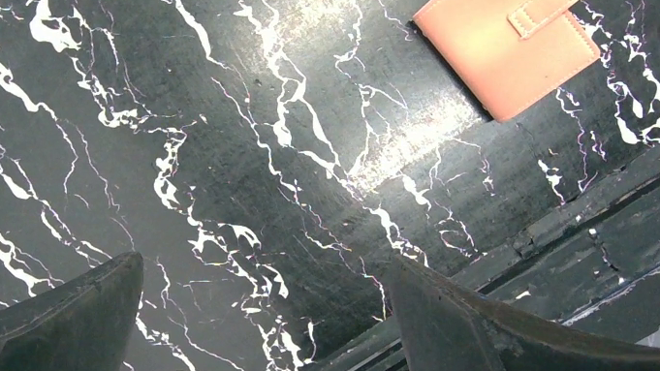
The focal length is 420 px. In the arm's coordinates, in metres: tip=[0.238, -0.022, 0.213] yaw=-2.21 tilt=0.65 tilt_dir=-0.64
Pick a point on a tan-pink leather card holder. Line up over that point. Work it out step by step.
Tan-pink leather card holder: pixel (504, 31)
Spot straight below the gripper: (265, 180)
Gap right in the picture: about 0.166 m
Gap up in the picture: about 0.110 m
Picture right, in the arm's axes = (cos(yaw), sin(yaw)) = (cos(-2.21), sin(-2.21)) = (-0.597, -0.803)
Picture up, in the arm's axes = (-sin(yaw), cos(yaw)) = (0.803, -0.597)
Move = gap right * picture right + gap up * picture up = 0.166 * (-0.597, -0.803) + 0.110 * (0.803, -0.597) = (-0.011, -0.199) m
Goal = tip + move = (0.238, -0.022) + (-0.011, -0.199) = (0.227, -0.221) m
Length of the move = sqrt((-0.011)^2 + (-0.199)^2) = 0.199 m
Already lined up (within 0.02 m)? 0.199 >= 0.02, so no
